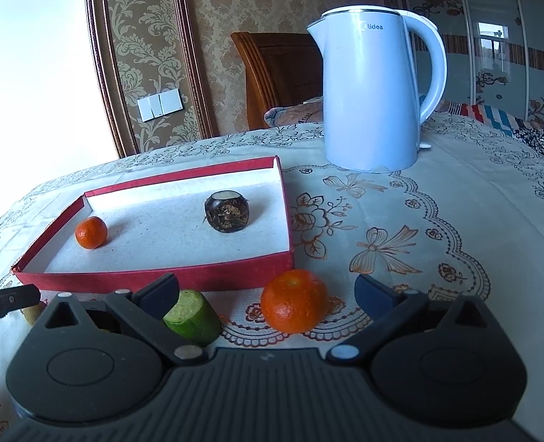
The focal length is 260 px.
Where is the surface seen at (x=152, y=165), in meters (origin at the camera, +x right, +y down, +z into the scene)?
(-0.254, -0.116, 0.517)

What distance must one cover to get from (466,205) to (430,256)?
11.2cm

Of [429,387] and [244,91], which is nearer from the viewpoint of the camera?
[429,387]

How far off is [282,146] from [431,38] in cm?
32.6

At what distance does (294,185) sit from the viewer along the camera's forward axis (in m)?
0.34

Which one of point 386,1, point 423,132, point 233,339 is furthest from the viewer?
point 386,1

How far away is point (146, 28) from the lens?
0.73 metres

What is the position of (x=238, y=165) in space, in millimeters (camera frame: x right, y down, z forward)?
(-43, -72, 342)

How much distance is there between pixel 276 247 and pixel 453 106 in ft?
7.38

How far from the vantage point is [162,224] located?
0.985 feet

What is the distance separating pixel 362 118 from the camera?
0.32m

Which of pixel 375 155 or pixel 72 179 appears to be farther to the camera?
pixel 72 179

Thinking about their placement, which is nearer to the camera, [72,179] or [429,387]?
[429,387]

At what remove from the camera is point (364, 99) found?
0.31 m

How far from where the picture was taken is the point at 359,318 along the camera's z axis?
0.16 m

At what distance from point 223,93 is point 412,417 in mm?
1276

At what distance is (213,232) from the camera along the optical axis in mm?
270

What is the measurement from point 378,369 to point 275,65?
133.9 centimetres

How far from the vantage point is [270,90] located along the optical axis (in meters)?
1.13

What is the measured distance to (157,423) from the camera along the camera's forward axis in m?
0.03

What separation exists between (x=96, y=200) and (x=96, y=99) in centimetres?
64.9

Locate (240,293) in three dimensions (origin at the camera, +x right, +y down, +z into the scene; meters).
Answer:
(-0.024, 0.056, 0.202)

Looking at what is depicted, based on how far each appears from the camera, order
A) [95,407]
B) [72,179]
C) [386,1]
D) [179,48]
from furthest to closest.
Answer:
[386,1] > [179,48] > [72,179] > [95,407]
